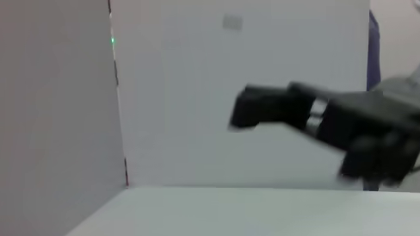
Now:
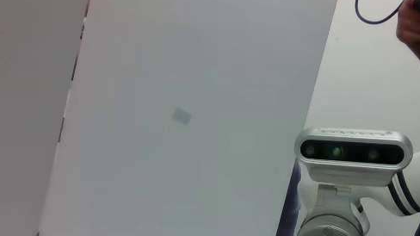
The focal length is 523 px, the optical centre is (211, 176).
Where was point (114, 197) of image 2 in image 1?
[188, 128]
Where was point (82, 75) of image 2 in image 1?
[118, 11]
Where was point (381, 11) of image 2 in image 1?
out of view
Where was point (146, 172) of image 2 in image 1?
[213, 93]
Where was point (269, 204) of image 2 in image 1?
[351, 89]
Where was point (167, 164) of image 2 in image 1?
[231, 78]
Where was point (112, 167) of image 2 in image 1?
[177, 98]
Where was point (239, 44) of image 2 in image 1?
out of view
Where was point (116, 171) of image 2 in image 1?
[183, 101]
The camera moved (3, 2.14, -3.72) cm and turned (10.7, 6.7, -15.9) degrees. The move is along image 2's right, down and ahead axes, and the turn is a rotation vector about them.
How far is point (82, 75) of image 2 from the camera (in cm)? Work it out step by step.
Match in image 1: (118, 11)
Lens distortion: small
Corrected for the turn = (118, 11) rotated by (-10.7, -6.7, 15.9) degrees = (95, 83)
Disparity in x = 95 - 82 = 13 px
Pixels from centre = 95 - 211 = -116 px
Depth = (focal length · move right - pixels from centre · move ahead) / disparity = (523 · 3 - (-116) · (-3.72)) / 13 = (1569 - 431.52) / 13 = 1137.48 / 13 = 87.5 cm
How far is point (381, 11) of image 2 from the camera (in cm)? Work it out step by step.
Match in image 1: out of view, so can't triangulate
Depth ≈ 173.9 cm
